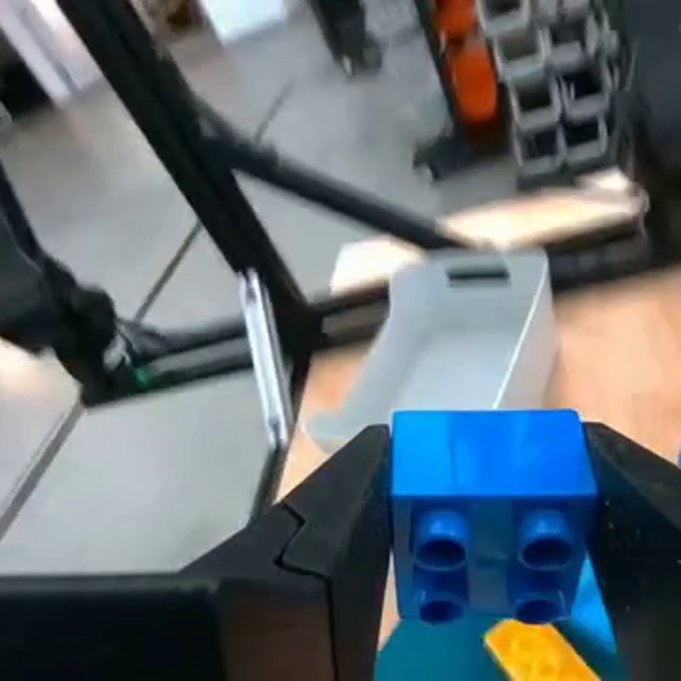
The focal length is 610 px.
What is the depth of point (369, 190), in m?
2.835
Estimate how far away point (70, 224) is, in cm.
394.1
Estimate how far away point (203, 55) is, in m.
5.525
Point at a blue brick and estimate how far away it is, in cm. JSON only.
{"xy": [488, 509], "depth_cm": 8.9}
